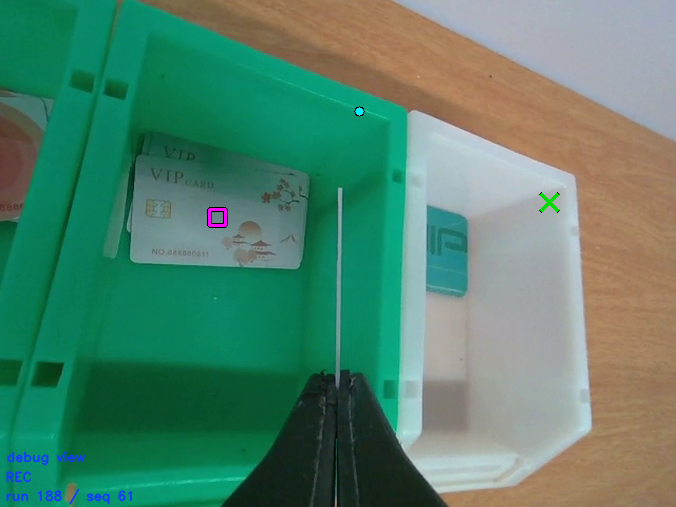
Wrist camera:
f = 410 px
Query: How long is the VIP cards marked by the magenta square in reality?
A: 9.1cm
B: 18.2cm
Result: A
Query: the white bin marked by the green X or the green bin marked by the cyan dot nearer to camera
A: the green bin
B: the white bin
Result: A
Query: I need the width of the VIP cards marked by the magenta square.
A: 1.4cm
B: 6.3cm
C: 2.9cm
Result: B
